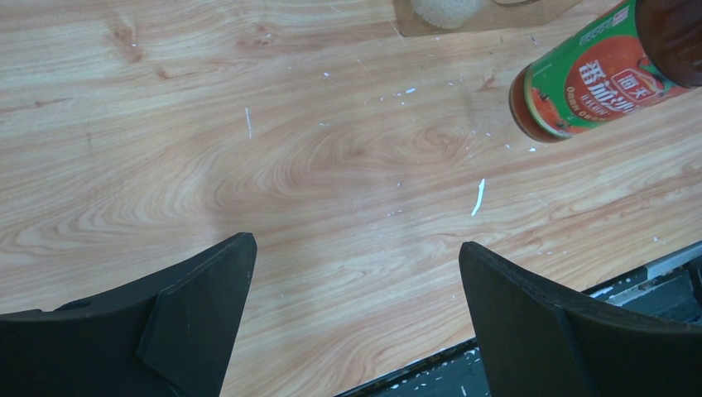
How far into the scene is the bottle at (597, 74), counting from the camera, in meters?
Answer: Roughly 0.177 m.
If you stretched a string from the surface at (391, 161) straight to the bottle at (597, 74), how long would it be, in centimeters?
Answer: The distance is about 14.7 cm.
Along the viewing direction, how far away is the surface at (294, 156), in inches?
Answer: Depth: 10.5 in.
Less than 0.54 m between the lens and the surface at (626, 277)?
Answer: yes
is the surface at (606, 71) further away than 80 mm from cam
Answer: yes
